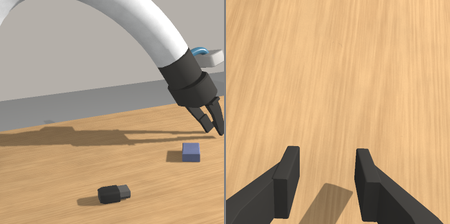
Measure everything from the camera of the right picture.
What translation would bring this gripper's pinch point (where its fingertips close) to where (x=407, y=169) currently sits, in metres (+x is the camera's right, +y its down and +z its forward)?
(0.052, 0.007, 0.015)

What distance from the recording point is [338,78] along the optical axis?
0.502ft

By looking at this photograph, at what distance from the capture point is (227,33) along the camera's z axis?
0.488 feet

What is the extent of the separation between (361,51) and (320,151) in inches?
3.16

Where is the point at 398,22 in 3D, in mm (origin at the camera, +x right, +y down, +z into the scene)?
(48, -72, 175)

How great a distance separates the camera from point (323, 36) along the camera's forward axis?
0.160m

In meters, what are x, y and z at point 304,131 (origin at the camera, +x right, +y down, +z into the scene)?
(-0.022, 0.013, 0.139)

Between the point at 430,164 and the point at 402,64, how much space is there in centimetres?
7.4

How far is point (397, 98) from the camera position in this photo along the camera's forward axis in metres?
0.156

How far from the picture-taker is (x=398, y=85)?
15.9 cm

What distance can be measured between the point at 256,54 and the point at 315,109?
0.186 ft

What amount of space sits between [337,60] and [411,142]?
7.6 centimetres

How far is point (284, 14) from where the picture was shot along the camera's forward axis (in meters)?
0.160

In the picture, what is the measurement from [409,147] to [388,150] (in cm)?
1.5

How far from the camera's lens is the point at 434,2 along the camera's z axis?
0.187 meters

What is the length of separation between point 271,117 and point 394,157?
0.084 meters

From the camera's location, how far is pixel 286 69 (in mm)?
149

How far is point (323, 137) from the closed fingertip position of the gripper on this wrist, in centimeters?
1.8

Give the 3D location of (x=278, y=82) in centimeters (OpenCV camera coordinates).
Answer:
(-4.1, -2.0, 14.5)

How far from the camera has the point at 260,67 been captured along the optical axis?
14.6 cm
